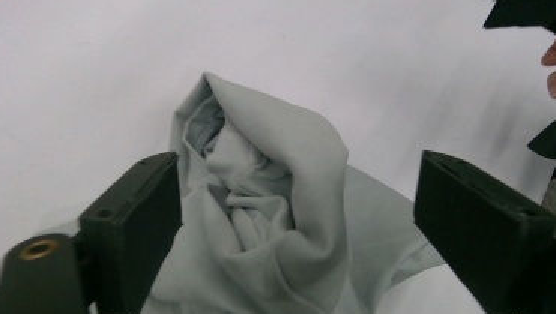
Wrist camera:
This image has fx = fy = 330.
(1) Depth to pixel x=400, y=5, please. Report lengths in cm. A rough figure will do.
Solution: about 35 centimetres
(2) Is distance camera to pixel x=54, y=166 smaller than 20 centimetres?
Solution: no
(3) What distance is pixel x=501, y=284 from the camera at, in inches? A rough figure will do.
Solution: about 3 inches
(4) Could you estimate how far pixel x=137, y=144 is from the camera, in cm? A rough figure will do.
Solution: about 25 centimetres
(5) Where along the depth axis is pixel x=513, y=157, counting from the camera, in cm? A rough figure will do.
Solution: about 30 centimetres
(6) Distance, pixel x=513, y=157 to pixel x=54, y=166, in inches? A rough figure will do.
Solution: about 15 inches
